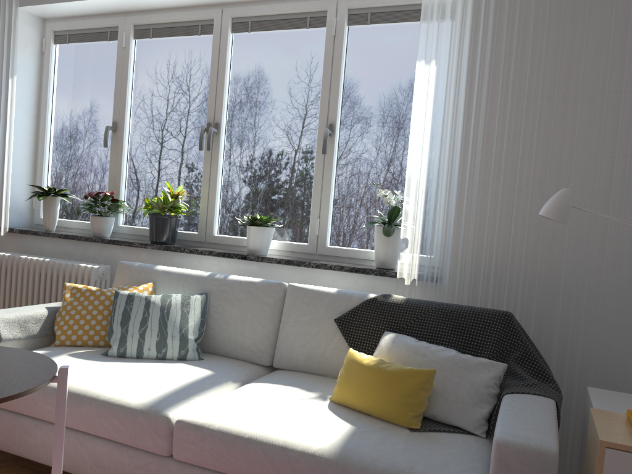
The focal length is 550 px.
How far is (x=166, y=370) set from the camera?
91.5 inches

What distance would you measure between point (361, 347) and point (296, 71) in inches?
68.1

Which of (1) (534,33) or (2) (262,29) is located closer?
(1) (534,33)

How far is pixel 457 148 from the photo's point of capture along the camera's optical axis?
256 cm

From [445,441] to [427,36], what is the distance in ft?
5.99

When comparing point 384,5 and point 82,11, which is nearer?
point 384,5

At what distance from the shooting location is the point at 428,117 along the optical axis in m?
2.63

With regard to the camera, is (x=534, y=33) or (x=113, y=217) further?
(x=113, y=217)

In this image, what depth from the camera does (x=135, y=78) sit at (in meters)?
3.69

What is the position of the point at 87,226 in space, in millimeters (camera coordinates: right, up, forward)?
(-1591, 142, 3808)

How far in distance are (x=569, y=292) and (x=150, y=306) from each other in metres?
1.89

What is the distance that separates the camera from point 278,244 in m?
3.24

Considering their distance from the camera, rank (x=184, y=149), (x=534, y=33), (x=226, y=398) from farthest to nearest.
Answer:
(x=184, y=149)
(x=534, y=33)
(x=226, y=398)

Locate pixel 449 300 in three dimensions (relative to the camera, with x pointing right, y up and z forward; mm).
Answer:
(630, -254, 2592)

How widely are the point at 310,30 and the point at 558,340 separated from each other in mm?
2155

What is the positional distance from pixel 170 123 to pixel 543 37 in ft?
7.50

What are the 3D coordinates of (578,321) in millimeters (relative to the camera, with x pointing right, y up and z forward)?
(1134, -322, 2363)

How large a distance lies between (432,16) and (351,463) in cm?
202

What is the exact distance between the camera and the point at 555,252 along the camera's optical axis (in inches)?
95.1

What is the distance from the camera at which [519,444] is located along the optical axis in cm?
148

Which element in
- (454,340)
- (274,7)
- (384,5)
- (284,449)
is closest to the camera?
(284,449)

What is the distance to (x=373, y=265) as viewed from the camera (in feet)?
9.93

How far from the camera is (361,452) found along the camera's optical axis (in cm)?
170
